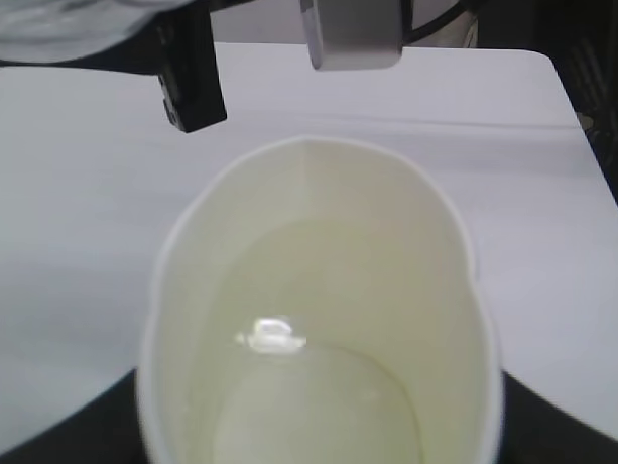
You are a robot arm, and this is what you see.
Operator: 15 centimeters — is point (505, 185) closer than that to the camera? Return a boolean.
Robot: false
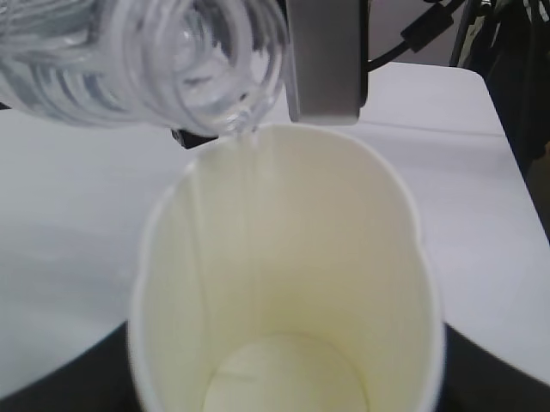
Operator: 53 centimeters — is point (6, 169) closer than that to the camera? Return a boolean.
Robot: true
